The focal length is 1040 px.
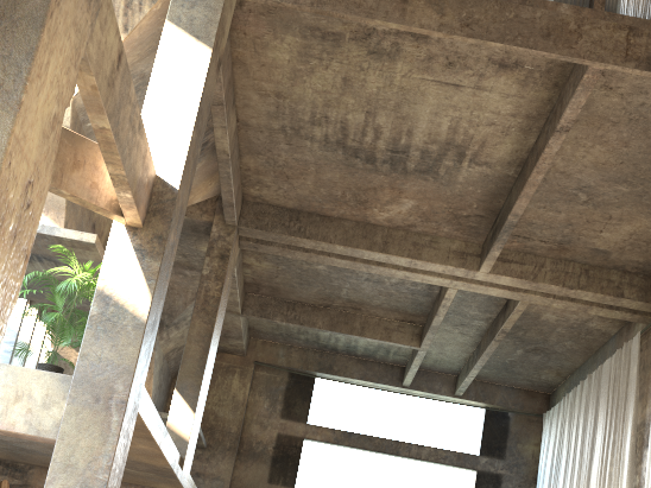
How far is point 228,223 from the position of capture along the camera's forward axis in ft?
63.4

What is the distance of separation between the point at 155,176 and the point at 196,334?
7.37 metres

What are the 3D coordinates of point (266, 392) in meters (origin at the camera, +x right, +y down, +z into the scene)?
(-1.58, 3.99, 27.86)

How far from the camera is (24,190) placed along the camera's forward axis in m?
4.43

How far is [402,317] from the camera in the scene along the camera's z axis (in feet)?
79.3

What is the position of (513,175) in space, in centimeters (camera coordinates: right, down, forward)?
(299, -108, 1667)

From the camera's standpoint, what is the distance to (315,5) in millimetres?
12540

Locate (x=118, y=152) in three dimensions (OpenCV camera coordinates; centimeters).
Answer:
(-190, -83, 973)

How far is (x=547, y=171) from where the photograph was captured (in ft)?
53.7

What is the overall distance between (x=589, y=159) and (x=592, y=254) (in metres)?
3.60

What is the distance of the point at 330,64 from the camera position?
1469cm

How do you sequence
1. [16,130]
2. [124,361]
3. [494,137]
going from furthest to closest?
[494,137]
[124,361]
[16,130]

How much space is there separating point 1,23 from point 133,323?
6918 millimetres

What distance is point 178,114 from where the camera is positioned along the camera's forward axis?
1194 centimetres

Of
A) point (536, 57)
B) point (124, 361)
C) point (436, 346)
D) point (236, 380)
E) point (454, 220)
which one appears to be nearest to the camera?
point (124, 361)

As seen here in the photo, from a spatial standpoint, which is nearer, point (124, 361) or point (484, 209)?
point (124, 361)

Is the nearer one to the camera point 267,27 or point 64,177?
point 64,177

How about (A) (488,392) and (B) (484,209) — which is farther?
(A) (488,392)

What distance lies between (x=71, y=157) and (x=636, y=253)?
11170 millimetres

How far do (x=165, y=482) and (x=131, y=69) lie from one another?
6.65 m

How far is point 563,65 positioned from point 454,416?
44.4 m

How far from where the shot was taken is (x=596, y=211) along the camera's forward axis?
681 inches

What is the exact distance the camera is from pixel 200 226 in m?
19.7
